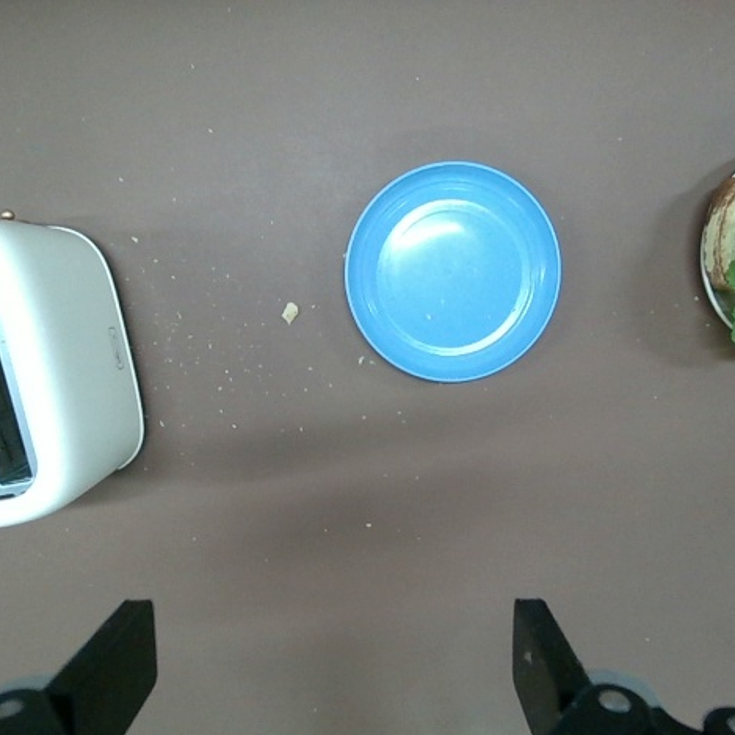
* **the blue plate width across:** 19.9 cm
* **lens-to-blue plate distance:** 56.8 cm
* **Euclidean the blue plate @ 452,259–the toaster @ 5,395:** 38.5 cm
